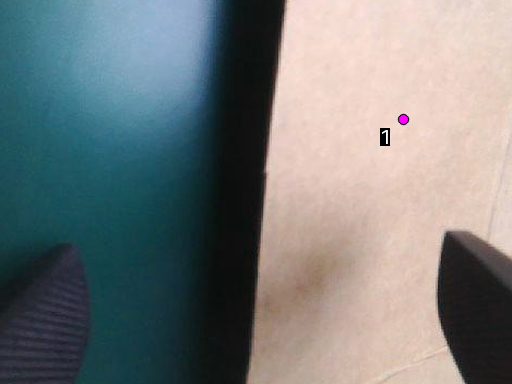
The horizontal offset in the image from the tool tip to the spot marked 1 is 3.6 cm right.
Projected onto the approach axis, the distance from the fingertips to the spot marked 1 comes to 3.0 cm.
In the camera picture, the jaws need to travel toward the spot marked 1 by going up.
